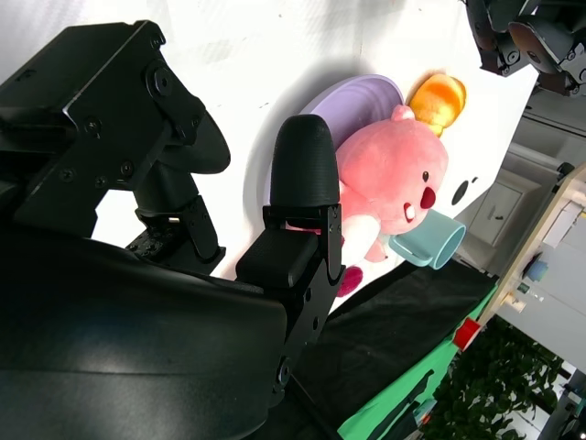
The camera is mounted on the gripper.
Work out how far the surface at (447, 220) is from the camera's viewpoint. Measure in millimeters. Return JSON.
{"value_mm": 513}
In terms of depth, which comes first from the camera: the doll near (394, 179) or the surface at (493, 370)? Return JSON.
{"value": "doll near (394, 179)"}
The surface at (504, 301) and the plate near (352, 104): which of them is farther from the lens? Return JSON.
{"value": "surface at (504, 301)"}
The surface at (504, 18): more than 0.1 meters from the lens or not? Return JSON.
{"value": true}
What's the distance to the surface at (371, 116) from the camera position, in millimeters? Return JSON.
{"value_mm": 372}
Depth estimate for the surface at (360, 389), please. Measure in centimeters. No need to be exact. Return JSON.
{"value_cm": 87}
